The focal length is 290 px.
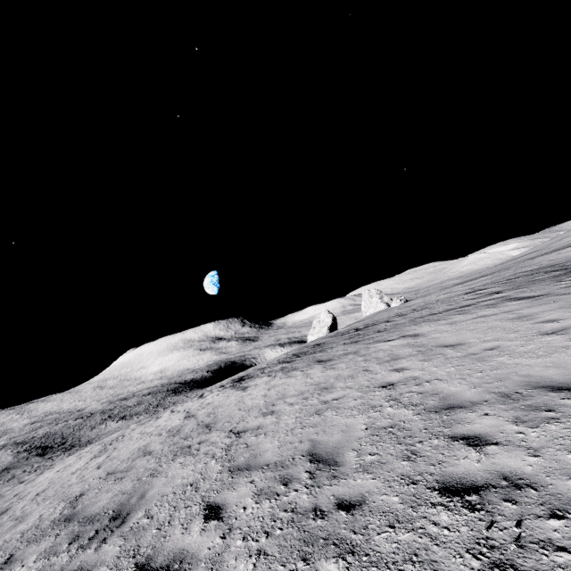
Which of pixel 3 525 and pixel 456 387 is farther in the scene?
pixel 3 525

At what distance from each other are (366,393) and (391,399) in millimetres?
944

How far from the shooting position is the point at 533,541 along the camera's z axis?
98.0 inches

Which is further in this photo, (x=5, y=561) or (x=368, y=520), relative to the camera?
(x=5, y=561)

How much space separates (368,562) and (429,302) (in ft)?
72.0

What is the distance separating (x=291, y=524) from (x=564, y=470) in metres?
3.20

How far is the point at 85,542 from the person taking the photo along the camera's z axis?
4.99 m

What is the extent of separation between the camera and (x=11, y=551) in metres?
5.54

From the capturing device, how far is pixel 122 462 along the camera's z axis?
909 cm

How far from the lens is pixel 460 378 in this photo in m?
6.21

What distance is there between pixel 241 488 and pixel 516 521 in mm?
3952

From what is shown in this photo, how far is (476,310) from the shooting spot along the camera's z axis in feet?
39.4

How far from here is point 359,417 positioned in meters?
6.13

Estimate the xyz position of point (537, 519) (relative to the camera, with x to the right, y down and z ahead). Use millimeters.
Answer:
(2350, 2184, 2662)

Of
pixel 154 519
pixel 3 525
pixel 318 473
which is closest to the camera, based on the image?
pixel 318 473

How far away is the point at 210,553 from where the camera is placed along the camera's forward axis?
3693 mm

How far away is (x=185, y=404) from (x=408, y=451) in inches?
675

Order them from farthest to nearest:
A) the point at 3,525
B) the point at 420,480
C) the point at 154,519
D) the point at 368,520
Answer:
the point at 3,525 → the point at 154,519 → the point at 420,480 → the point at 368,520

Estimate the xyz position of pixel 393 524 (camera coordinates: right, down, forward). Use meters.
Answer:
(1.20, 2.64, 3.16)

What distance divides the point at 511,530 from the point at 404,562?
40.7 inches

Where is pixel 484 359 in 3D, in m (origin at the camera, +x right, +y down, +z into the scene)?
(4.74, 1.76, 6.82)

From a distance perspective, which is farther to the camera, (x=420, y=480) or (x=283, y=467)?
(x=283, y=467)

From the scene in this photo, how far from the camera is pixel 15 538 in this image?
6.08 m
